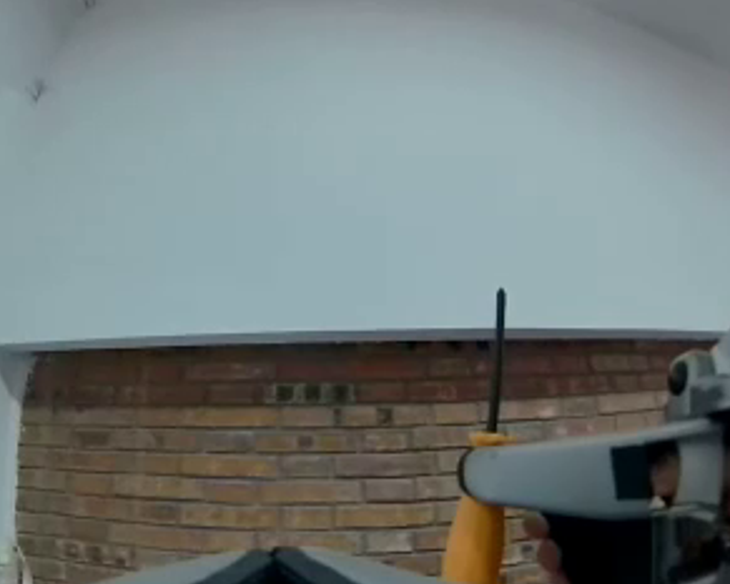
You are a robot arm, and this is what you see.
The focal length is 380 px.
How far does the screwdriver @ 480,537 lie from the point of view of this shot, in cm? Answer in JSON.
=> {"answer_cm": 15.5}
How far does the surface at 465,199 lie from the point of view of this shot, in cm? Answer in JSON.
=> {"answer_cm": 98.6}
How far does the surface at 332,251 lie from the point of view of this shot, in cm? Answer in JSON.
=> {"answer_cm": 86.4}
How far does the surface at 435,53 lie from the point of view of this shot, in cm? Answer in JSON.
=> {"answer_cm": 124.8}
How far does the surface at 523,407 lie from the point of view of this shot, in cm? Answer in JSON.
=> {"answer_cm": 95.1}
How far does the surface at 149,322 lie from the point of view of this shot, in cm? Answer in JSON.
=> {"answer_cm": 73.2}
